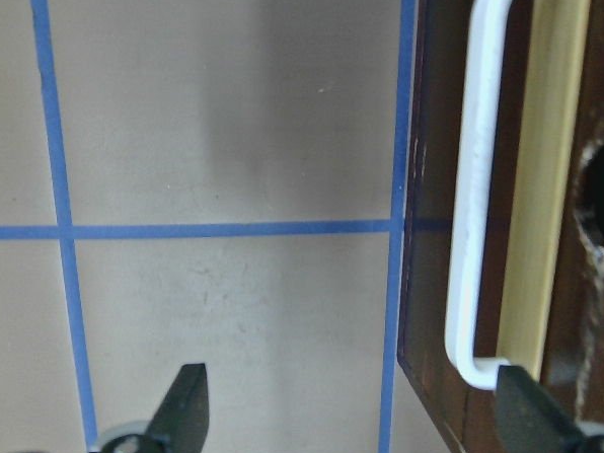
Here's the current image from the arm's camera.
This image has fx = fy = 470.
> Identify whichever of the spot at pixel <148, 127> and the spot at pixel <280, 416> lies farther from the camera.
The spot at pixel <280, 416>.
> Could you estimate how far the spot at pixel <40, 347> is from the camera (centimeters)?
About 37.3 cm.
> How far away from the viewer does the spot at pixel <249, 150> sit (centimeters)?
About 34.5 cm.
> How far away does the spot at pixel <579, 96> sit from the point where this was shot (centimeters)?
About 16.7 cm.
> So how far is the spot at pixel <280, 416> from the spot at pixel <579, 96> (centimeters)?
About 34.3 cm.
